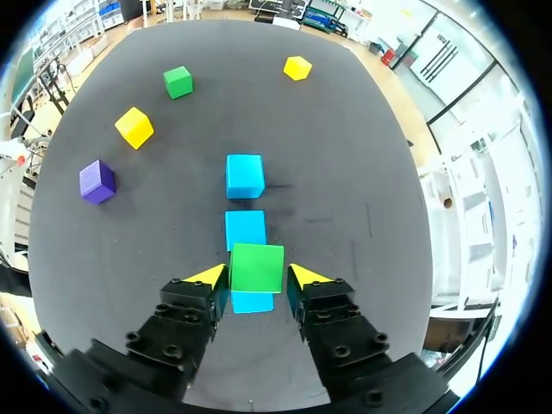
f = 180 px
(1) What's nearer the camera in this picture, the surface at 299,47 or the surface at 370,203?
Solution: surface at 370,203
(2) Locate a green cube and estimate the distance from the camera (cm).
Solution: 258,267, 9.9 cm
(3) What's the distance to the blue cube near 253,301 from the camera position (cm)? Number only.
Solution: 11.9
